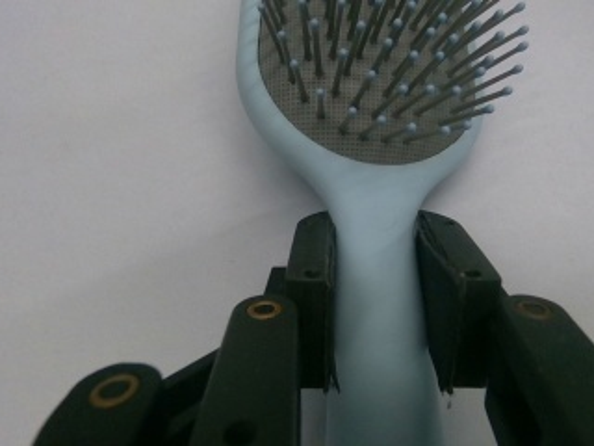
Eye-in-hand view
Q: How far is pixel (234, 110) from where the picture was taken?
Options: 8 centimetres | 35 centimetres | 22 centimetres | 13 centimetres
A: 13 centimetres
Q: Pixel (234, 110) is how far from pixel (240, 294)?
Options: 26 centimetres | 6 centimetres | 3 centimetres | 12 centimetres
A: 6 centimetres
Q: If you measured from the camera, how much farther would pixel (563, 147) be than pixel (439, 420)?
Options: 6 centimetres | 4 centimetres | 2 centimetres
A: 4 centimetres
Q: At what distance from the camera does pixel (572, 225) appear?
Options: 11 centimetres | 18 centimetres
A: 11 centimetres
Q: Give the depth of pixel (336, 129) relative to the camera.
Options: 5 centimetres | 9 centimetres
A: 9 centimetres
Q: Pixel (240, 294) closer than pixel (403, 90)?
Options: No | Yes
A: No
